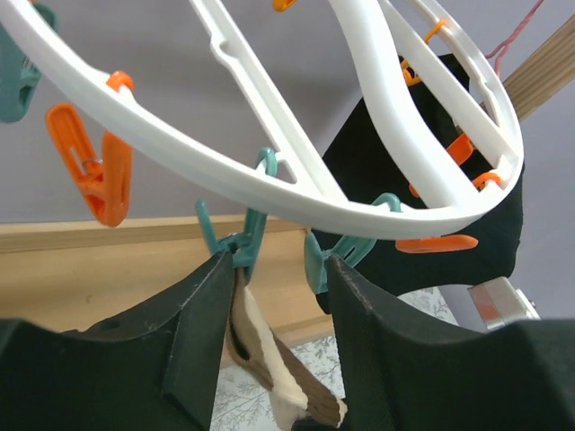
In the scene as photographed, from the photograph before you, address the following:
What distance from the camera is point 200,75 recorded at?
17.09 inches

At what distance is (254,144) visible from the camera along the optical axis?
57.1 cm

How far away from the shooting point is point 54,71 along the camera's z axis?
0.101m

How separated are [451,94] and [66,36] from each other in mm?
361

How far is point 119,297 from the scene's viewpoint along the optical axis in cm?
50.4

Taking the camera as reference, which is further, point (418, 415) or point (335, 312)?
point (335, 312)

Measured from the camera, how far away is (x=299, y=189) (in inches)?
4.44

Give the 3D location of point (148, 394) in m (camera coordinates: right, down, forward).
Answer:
(-0.023, 0.031, 0.061)

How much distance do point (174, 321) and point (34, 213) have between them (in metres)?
0.555

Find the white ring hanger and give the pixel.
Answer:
(270, 180)

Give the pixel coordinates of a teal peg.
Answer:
(247, 238)

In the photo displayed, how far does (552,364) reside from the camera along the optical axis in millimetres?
31

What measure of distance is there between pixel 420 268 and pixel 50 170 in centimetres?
47.6

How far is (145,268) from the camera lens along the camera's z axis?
0.547m

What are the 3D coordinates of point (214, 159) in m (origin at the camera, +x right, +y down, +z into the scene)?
(-0.020, -0.018, 0.105)

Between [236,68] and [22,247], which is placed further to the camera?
[22,247]

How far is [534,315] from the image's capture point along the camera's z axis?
0.190 meters

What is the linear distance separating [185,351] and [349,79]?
53.4 cm

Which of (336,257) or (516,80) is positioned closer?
(336,257)
